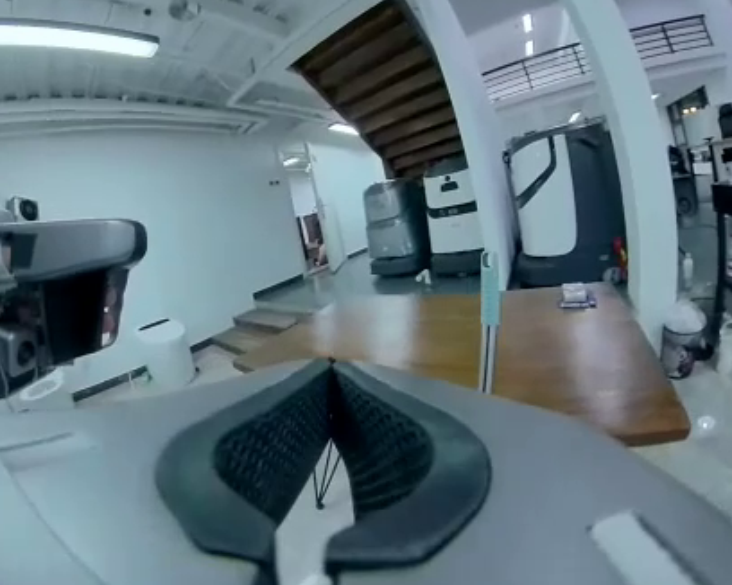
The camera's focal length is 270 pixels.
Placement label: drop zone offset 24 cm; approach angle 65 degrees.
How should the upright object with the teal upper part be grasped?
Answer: Gently, around its upper part.
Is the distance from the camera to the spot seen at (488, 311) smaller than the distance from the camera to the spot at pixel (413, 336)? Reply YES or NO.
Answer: YES
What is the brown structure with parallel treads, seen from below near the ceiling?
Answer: It is the underside of a staircase.
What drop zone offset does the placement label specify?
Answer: The label specifies a drop zone offset of 24 cm.
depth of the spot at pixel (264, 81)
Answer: 202 centimeters
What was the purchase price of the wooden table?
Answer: The photo cannot tell.
